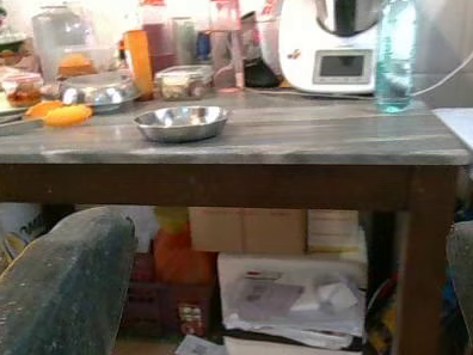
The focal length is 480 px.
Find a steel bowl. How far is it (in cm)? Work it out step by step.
Pixel: (108, 90)
Endpoints: (61, 99), (135, 88)
Apparent size = √((135 - 61)² + (99 - 88)²) = 75 px
Actual size ≈ 15.1 cm
Distance = focal length · actual size / apparent size = 480 · 15.1 / 75 = 96.6 cm
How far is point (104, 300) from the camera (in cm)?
8.2
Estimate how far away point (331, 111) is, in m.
0.910
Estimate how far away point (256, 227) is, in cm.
127.0
